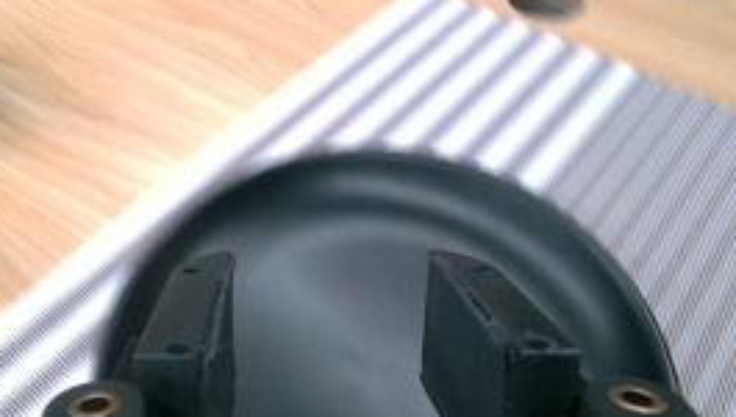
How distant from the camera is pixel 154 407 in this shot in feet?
0.222

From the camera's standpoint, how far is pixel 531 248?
10.88 inches

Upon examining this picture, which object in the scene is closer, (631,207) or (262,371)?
(262,371)

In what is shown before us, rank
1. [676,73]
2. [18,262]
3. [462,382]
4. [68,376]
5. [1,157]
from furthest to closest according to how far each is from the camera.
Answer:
[676,73] > [1,157] > [18,262] > [68,376] > [462,382]

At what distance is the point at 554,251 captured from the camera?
273 millimetres

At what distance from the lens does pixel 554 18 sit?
1.377 feet

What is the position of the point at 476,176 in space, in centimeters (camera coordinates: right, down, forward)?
(4.8, -1.4, 28.8)

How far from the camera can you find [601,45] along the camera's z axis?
40.1 cm

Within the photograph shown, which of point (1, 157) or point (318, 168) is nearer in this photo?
point (318, 168)

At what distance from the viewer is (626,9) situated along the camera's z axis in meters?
0.427

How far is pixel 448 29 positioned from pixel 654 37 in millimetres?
125

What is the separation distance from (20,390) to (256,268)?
0.113 meters

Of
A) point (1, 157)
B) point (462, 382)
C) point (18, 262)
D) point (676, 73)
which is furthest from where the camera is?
point (676, 73)

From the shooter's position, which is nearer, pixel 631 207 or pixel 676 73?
pixel 631 207

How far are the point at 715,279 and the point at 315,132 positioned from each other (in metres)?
0.204

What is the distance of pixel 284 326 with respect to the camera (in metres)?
0.254

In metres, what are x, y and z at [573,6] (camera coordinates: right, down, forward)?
(0.133, -0.132, 0.433)

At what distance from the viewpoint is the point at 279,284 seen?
0.266m

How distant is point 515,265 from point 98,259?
193mm

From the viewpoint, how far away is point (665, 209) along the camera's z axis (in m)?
0.317

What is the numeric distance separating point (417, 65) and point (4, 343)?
274 mm

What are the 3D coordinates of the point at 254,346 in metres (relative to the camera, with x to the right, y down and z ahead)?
(-0.048, 0.058, 0.247)

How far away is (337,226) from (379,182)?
2.9 cm
